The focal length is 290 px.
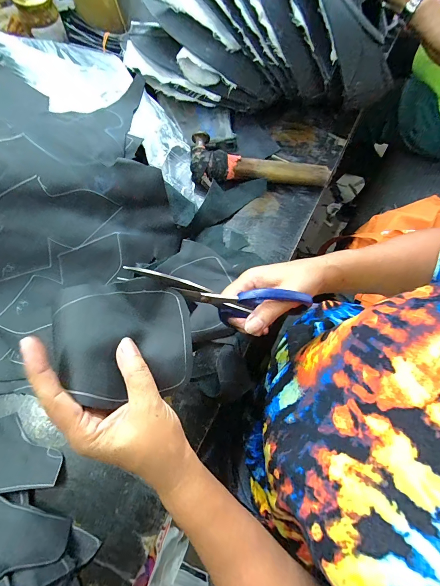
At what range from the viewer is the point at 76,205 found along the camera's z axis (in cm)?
36.1

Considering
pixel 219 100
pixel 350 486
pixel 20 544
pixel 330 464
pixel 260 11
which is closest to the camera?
pixel 350 486

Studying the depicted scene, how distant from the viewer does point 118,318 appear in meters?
0.262

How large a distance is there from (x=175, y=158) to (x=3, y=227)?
242 mm

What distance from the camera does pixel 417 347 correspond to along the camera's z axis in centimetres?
23.4

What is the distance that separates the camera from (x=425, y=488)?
18.6 centimetres

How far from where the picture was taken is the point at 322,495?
0.762 ft

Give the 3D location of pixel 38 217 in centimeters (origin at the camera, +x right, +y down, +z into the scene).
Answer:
(-22.1, -9.2, 35.8)

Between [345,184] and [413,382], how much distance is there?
1.357m

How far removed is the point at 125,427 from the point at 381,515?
18.5cm

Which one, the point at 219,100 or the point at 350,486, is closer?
the point at 350,486

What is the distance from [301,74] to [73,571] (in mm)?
709

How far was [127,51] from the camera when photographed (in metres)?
0.478

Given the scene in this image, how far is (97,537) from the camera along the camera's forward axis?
322 mm

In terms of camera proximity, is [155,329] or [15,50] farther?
[15,50]

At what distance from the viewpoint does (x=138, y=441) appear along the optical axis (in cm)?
22.2

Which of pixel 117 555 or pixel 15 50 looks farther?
pixel 15 50

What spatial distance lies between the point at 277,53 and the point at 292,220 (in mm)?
244

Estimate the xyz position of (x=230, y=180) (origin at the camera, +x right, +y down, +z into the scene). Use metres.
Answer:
(0.017, -0.179, 0.466)

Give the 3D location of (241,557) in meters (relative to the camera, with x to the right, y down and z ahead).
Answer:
(0.017, 0.215, 0.239)

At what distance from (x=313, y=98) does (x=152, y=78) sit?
0.894 ft

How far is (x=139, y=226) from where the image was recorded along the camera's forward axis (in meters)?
0.386

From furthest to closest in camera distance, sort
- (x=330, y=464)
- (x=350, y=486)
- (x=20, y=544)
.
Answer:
(x=20, y=544) → (x=330, y=464) → (x=350, y=486)
